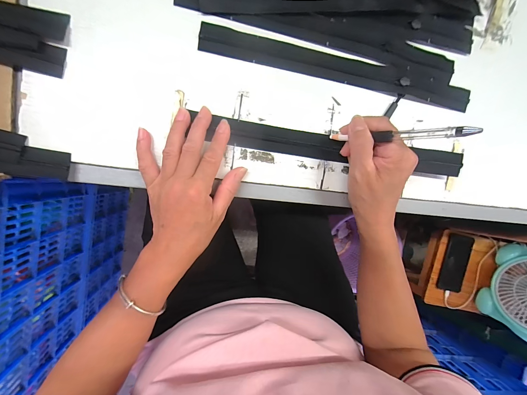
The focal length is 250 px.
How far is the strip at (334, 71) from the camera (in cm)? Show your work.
Edges: (198, 35), (469, 99)
Physical size: about 34.2 cm
Size in pixels = sqrt((469 - 198)^2 + (99 - 35)^2) = 278 px
Depth = focal length * physical size / size in pixels = 250 * 34.2 / 278 = 30.8 cm
